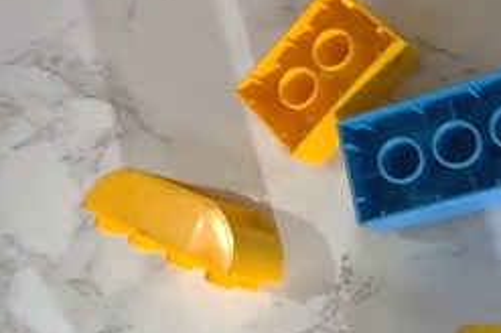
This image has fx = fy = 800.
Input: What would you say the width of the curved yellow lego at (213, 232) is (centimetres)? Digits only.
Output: 2.4
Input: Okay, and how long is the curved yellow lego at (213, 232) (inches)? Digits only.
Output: 2.7
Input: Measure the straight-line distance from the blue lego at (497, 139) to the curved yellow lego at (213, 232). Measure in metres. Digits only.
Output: 0.085
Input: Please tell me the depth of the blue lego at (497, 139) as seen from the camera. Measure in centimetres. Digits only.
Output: 21.2
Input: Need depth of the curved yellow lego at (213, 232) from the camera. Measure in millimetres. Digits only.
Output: 237
